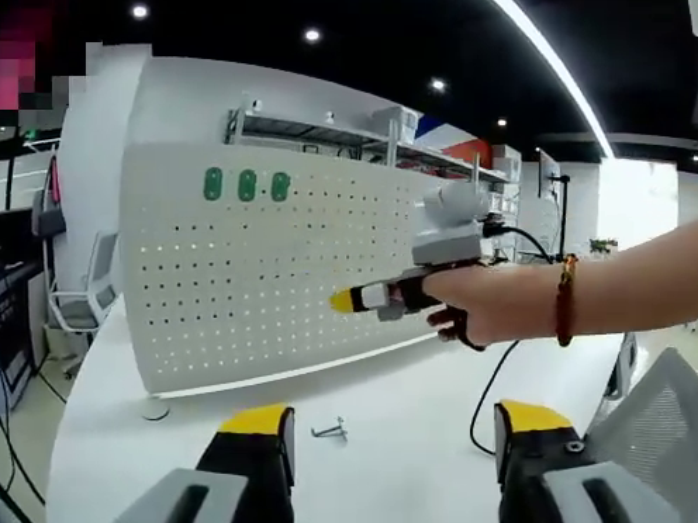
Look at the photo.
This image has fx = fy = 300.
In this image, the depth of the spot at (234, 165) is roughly 38.9 cm.
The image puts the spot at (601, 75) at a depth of 197.8 cm.
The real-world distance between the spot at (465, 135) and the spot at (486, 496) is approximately 503.2 cm.
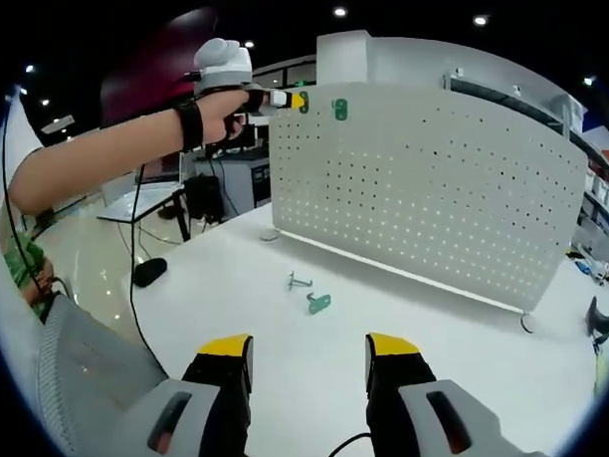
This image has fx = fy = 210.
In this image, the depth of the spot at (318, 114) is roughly 38.2 cm.
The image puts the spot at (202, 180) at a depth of 238.6 cm.
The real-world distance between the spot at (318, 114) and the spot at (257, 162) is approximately 201.1 cm.
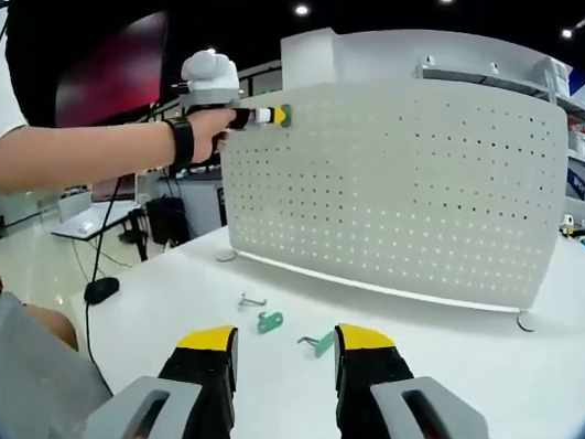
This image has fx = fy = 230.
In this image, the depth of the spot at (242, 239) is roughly 56.1 cm.
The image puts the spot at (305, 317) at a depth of 35.5 cm.
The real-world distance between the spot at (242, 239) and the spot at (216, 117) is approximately 35.0 cm.
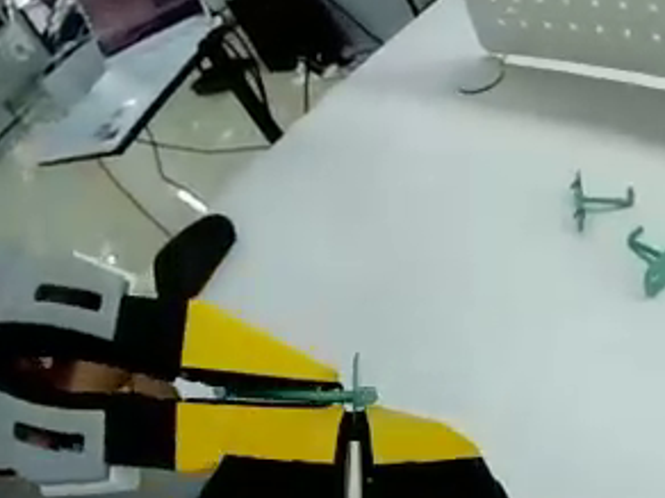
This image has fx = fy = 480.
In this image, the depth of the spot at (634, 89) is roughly 32.6 cm.
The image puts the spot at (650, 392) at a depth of 20.0 cm.
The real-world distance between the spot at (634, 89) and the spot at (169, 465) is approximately 40.6 cm.
